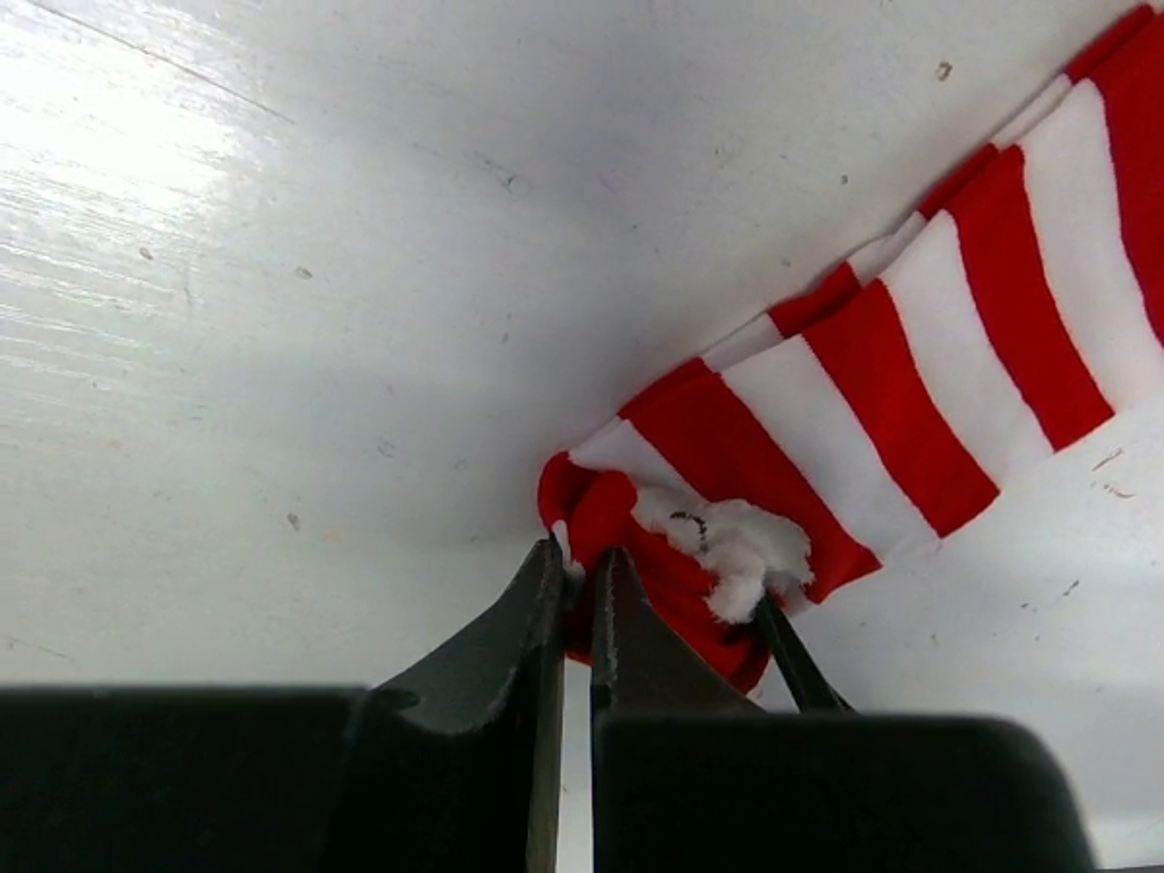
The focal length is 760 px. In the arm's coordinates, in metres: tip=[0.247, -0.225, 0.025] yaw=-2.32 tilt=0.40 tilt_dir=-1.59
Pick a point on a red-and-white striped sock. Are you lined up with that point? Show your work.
Red-and-white striped sock: pixel (1062, 276)
Going straight down, the gripper lands at: (566, 507)
Offset right in the picture ≈ 0.100 m
Offset up in the picture ≈ 0.047 m
Picture right, in the arm's axes = (cos(yaw), sin(yaw)) = (cos(-2.32), sin(-2.32)) = (-0.681, -0.732)
Picture up, in the arm's axes = (-sin(yaw), cos(yaw)) = (0.732, -0.681)
Move = offset right · picture right + offset up · picture up = 0.100 · (-0.681, -0.732) + 0.047 · (0.732, -0.681) = (-0.034, -0.105) m
Goal = tip + move = (0.247, -0.225) + (-0.034, -0.105) = (0.213, -0.330) m
Length of the move = √((-0.034)² + (-0.105)²) = 0.110 m
Lined up (within 0.02 m)? 0.110 ≥ 0.02, so no
